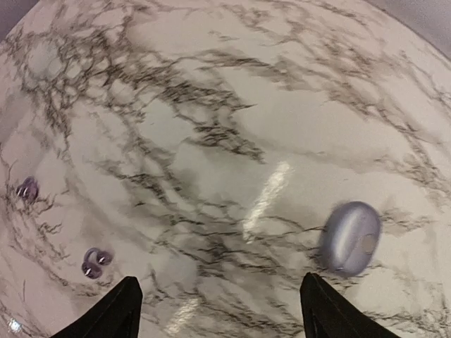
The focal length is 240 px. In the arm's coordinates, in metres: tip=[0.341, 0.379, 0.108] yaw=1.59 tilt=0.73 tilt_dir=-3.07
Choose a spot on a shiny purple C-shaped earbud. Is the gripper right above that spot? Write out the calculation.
Shiny purple C-shaped earbud: at (91, 270)
Going straight down, the gripper lands at: (226, 263)
Offset right in the image ≈ -0.125 m
Offset up in the image ≈ -0.015 m
Image right, in the arm's axes = (cos(yaw), sin(yaw)) = (cos(1.59), sin(1.59)) = (-0.019, 1.000)
Image up, in the arm's axes = (-sin(yaw), cos(yaw)) = (-1.000, -0.019)
Move = offset right · image right + offset up · image up = -0.125 · (-0.019, 1.000) + (-0.015) · (-1.000, -0.019) = (0.017, -0.125) m
Goal = tip + move = (0.341, 0.379) + (0.017, -0.125) = (0.358, 0.254) m
Distance to move = √(0.017² + (-0.125)²) = 0.126 m
Lined up (within 0.02 m)? 0.126 ≥ 0.02, so no
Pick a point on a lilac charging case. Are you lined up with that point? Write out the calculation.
Lilac charging case: at (349, 239)
Going straight down, the gripper lands at: (226, 263)
Offset right in the image ≈ 0.096 m
Offset up in the image ≈ 0.014 m
Image right, in the arm's axes = (cos(yaw), sin(yaw)) = (cos(1.59), sin(1.59)) = (-0.019, 1.000)
Image up, in the arm's axes = (-sin(yaw), cos(yaw)) = (-1.000, -0.019)
Move = offset right · image right + offset up · image up = 0.096 · (-0.019, 1.000) + 0.014 · (-1.000, -0.019) = (-0.016, 0.096) m
Goal = tip + move = (0.341, 0.379) + (-0.016, 0.096) = (0.325, 0.475) m
Distance to move = √((-0.016)² + 0.096²) = 0.097 m
Lined up (within 0.02 m)? 0.097 ≥ 0.02, so no
